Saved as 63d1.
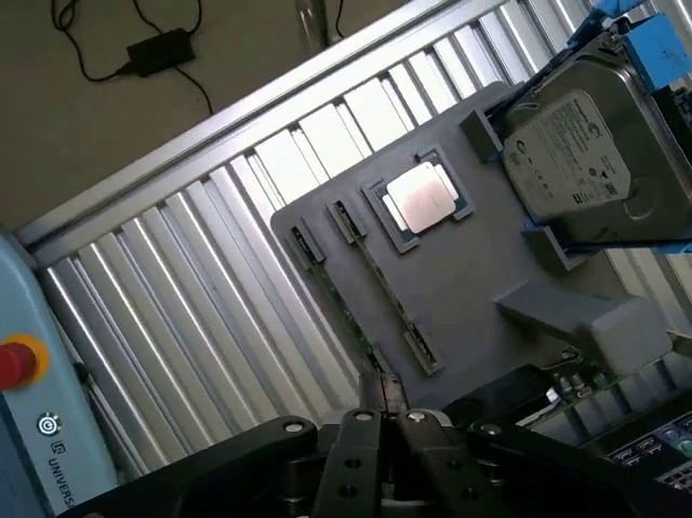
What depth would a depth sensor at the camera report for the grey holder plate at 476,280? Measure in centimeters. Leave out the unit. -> 32
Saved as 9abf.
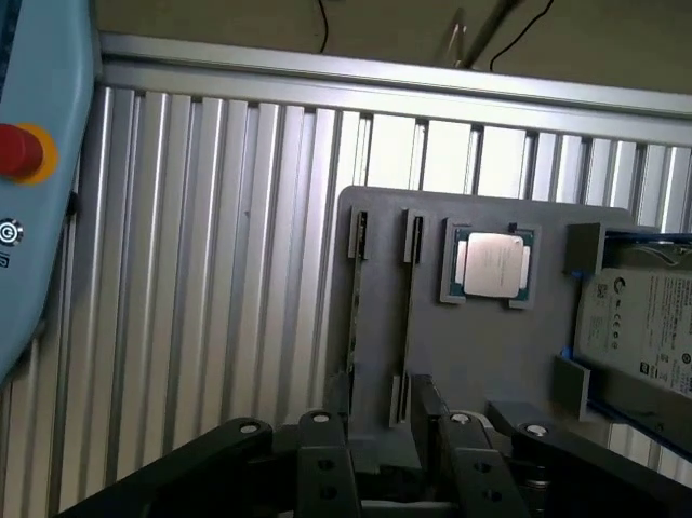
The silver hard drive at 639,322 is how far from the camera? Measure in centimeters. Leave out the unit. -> 23
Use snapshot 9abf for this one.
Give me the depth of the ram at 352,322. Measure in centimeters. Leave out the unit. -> 29
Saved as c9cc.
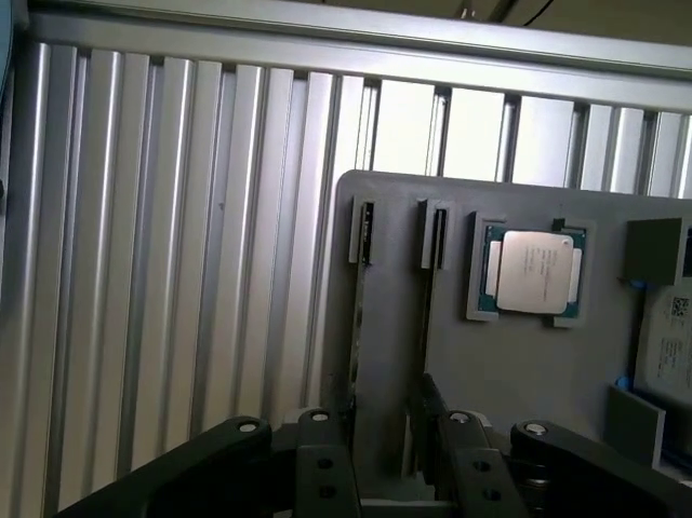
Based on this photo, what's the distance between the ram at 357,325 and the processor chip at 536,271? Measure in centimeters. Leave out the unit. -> 10
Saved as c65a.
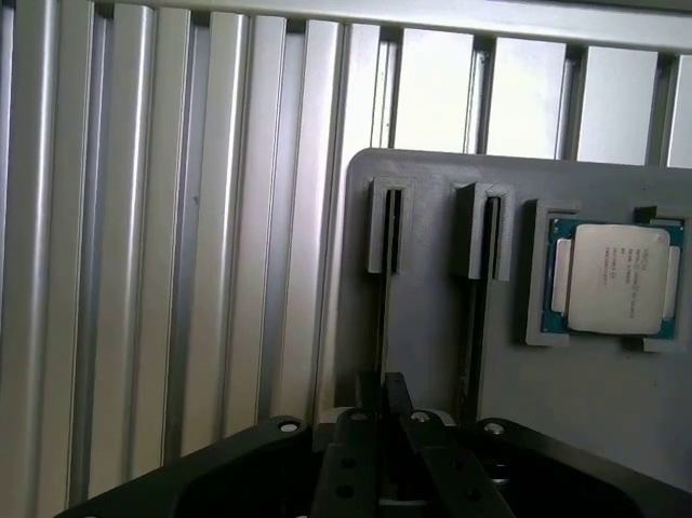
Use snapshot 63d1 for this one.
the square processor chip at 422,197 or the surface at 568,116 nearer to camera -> surface at 568,116
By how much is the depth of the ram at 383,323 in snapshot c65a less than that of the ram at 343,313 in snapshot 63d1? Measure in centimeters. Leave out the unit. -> 16
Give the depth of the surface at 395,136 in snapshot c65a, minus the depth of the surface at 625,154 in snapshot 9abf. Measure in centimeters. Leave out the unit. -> -12
